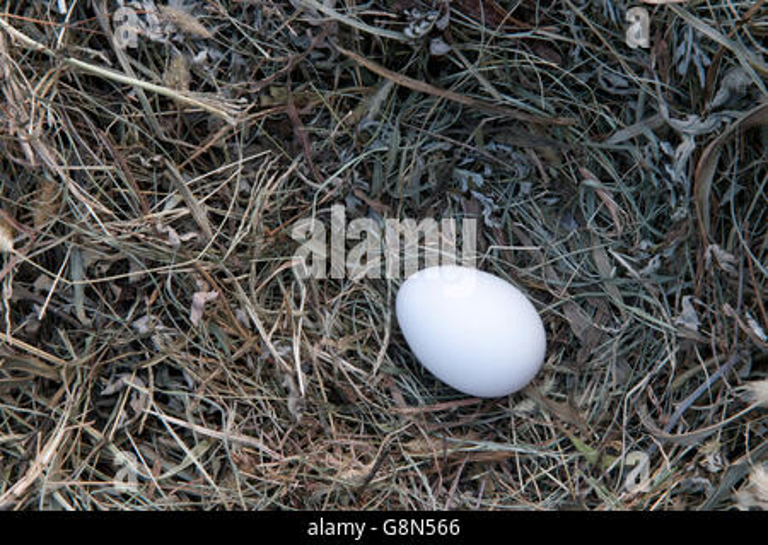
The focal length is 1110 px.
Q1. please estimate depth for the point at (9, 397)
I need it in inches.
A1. 15.6 in.

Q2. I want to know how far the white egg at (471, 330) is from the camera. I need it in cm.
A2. The depth is 38.8 cm.

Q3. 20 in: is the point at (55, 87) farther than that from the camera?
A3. no

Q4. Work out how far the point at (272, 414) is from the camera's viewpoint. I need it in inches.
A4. Its depth is about 15.8 in.

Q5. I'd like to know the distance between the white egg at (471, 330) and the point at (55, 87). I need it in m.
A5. 0.172 m

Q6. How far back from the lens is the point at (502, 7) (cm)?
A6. Depth: 40.6 cm.

